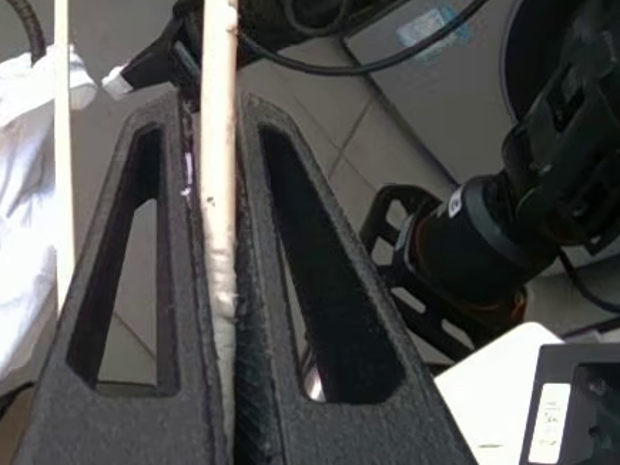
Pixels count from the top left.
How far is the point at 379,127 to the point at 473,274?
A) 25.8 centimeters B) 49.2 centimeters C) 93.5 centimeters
C)
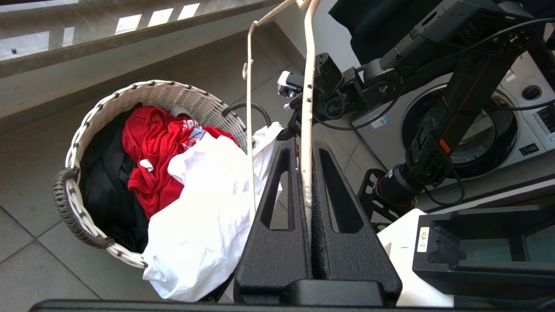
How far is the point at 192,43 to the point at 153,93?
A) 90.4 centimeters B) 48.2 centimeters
B)
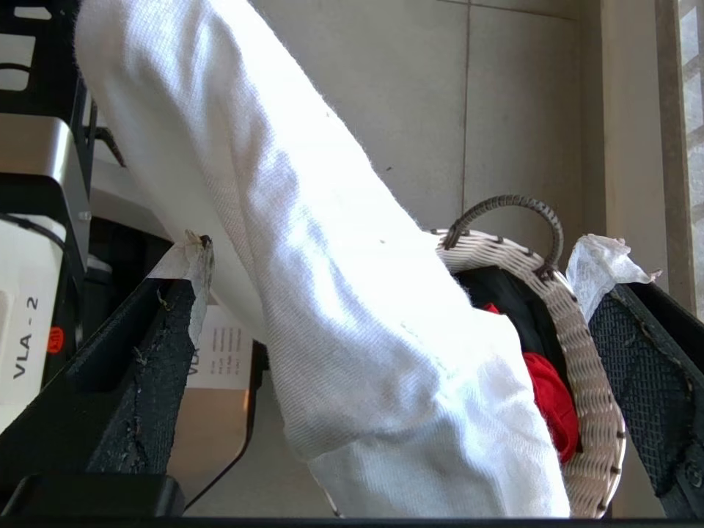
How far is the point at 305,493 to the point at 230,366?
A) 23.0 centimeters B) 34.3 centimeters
B)
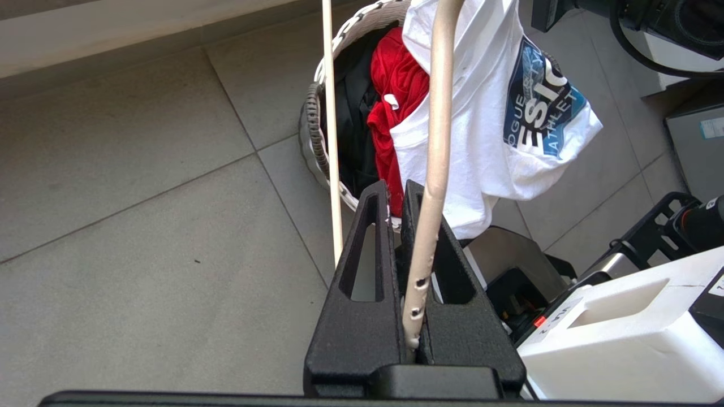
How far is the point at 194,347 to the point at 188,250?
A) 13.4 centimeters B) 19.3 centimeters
B)
